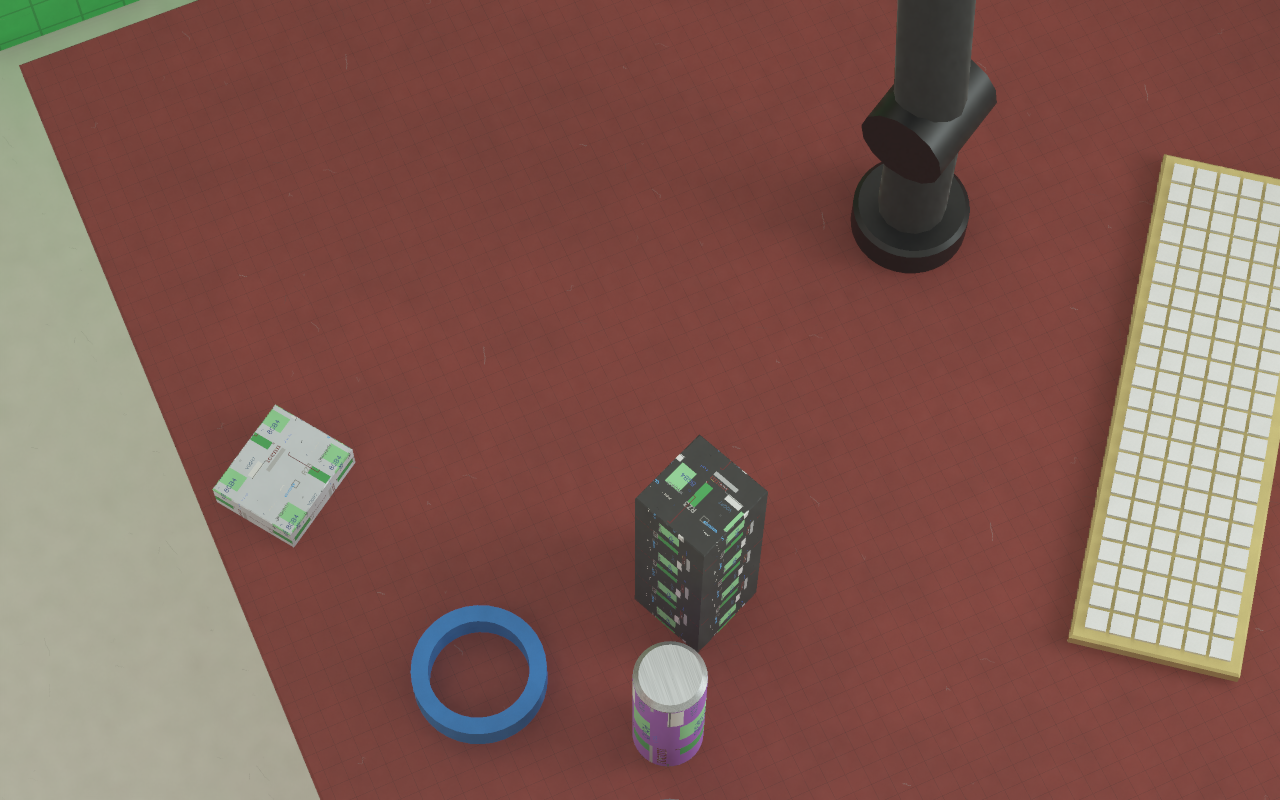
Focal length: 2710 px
Q: Tell me the distance between the keyboard at (1190,430) and the box at (698,542). Give it in feet.
A: Roughly 1.5 feet.
Q: Tell me the distance between the point at (199,519) and the can at (669,703). Give it in feet.
A: Roughly 3.8 feet.
Q: Tell me the distance between the point at (831,200) and the point at (1093,513). Give it in feet.
A: Roughly 1.1 feet.
Q: Tell me the distance between the point at (1268,302) and the point at (15,432). Give it in feet.
A: Roughly 4.8 feet.
Q: Tell me the distance between the point at (853,231) and the point at (650,521). Give it in feet.
A: Roughly 1.3 feet.
